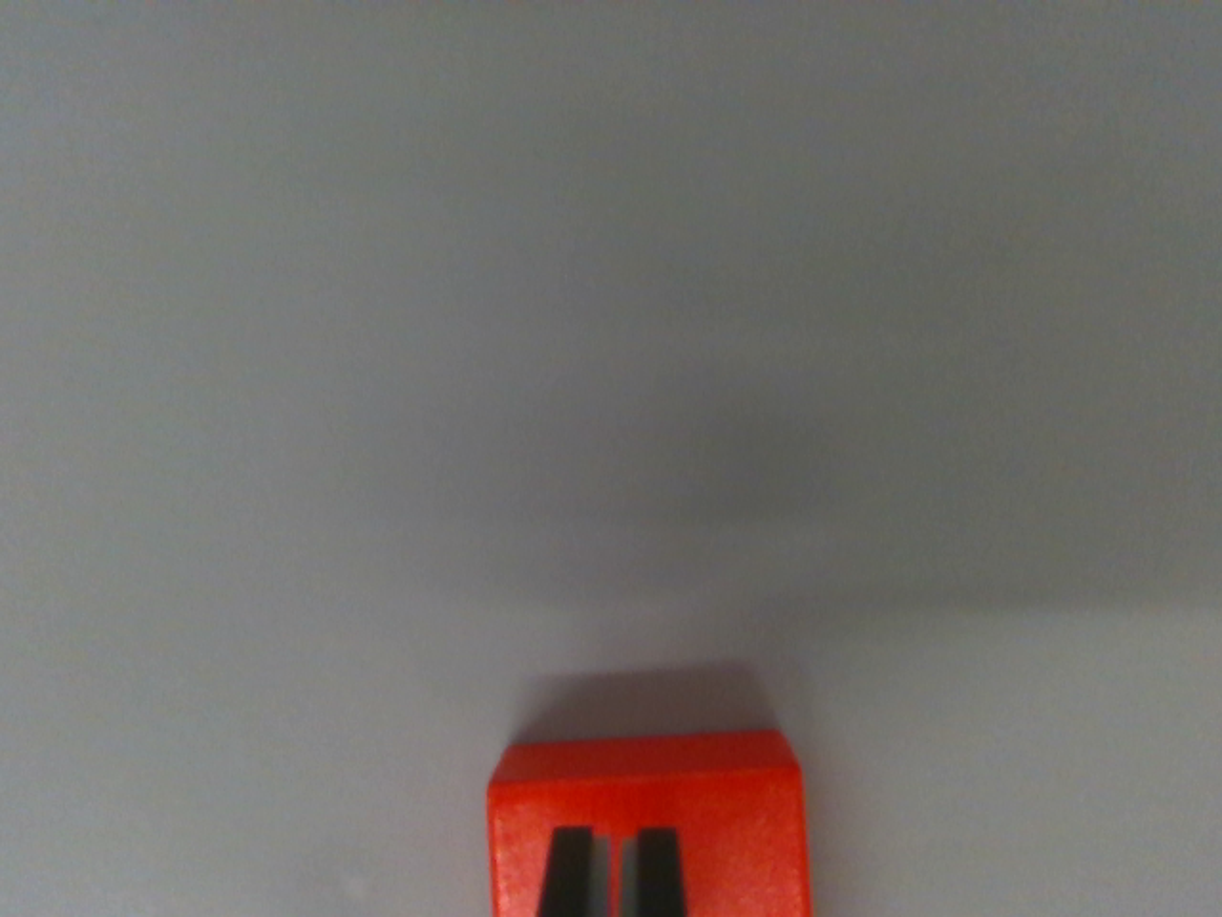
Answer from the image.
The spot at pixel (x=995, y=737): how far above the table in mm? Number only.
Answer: 0
